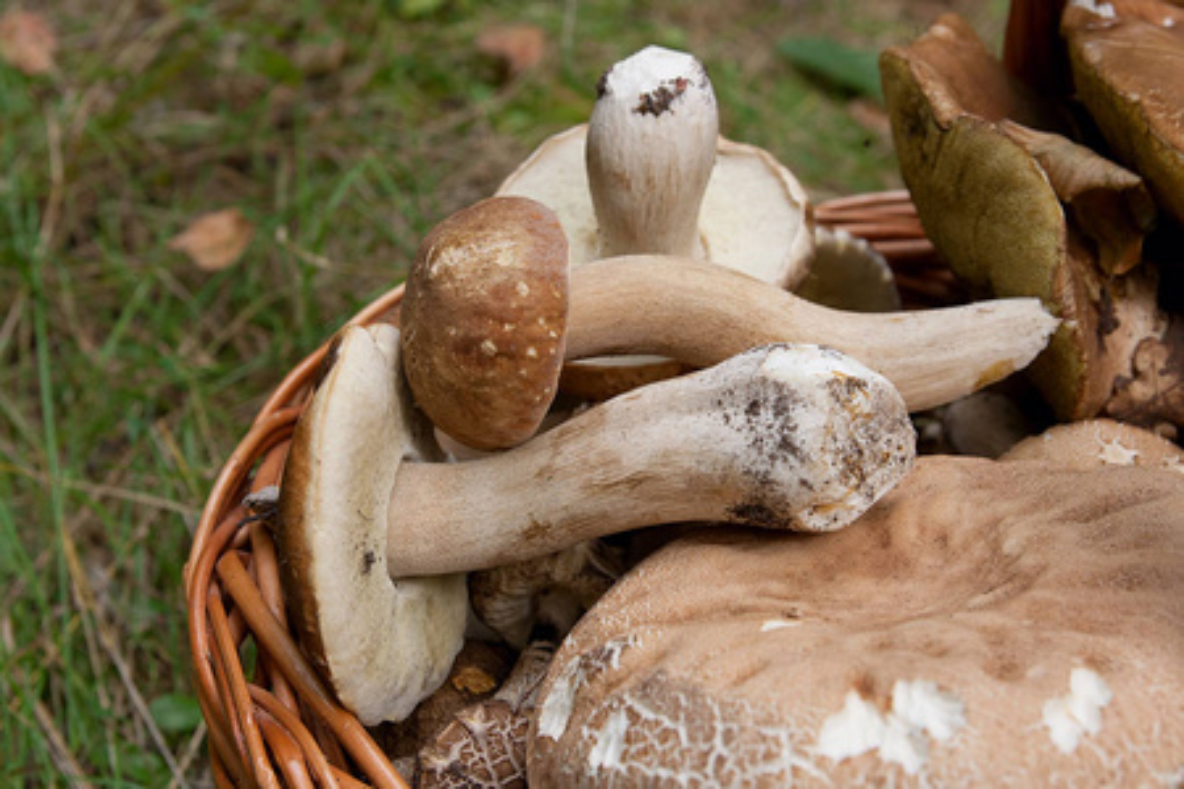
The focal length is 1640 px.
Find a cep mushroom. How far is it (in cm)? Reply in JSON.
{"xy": [709, 319], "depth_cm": 36.6}
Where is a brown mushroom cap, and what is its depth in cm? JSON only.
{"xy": [1024, 214], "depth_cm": 35.8}
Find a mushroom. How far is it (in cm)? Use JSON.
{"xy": [545, 493], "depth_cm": 34.6}
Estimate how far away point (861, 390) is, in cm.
32.7
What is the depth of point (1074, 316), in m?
0.367
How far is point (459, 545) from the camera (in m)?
0.348
